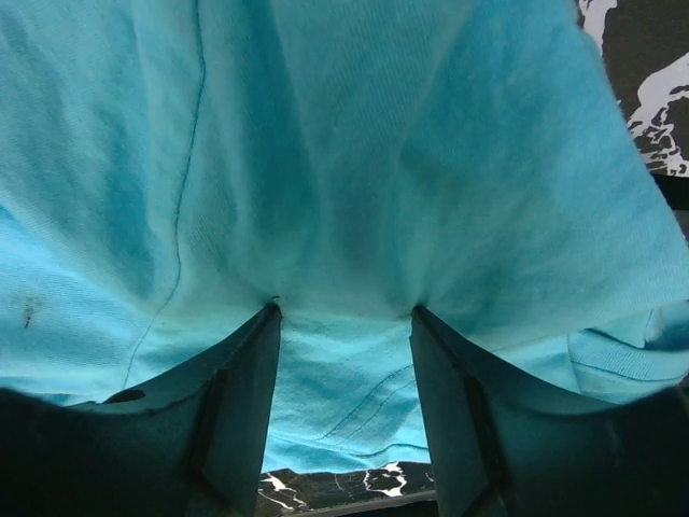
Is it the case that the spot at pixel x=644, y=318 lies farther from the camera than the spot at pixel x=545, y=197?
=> yes
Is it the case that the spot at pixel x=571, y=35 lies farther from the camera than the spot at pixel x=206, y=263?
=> no
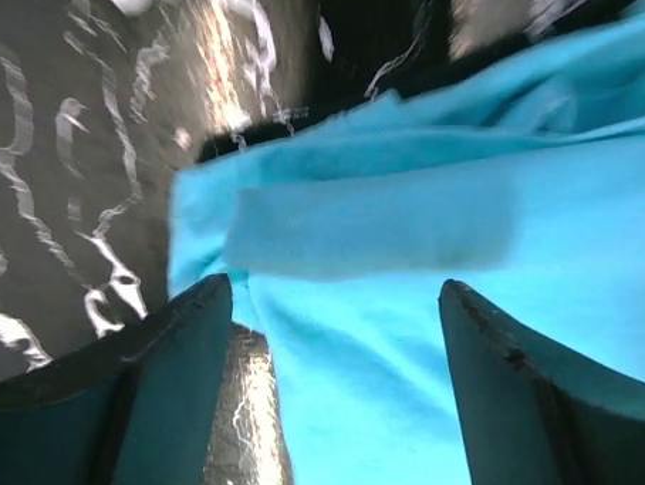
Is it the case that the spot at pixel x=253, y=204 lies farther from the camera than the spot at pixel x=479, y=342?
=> yes
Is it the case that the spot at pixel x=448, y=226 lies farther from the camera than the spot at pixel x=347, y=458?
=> no
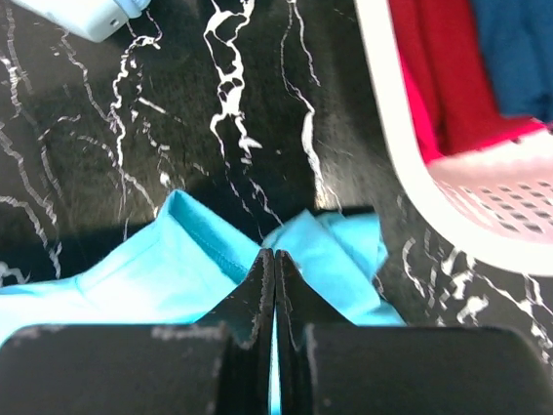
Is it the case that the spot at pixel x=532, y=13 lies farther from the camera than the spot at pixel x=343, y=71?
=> no
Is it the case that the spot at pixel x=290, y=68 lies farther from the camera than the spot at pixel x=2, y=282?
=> no
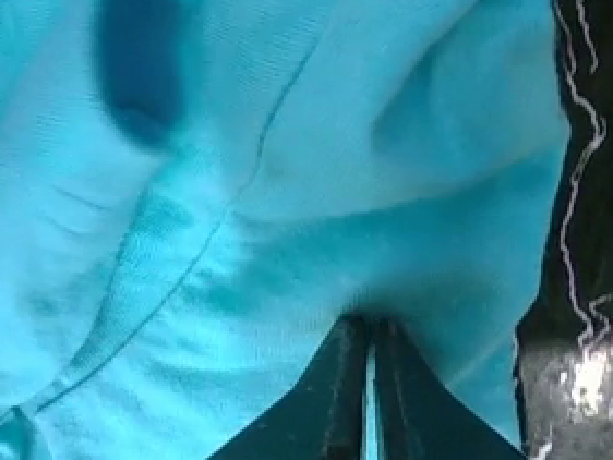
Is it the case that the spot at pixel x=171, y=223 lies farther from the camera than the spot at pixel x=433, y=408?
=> yes
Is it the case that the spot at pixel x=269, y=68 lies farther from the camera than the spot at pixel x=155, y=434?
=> no
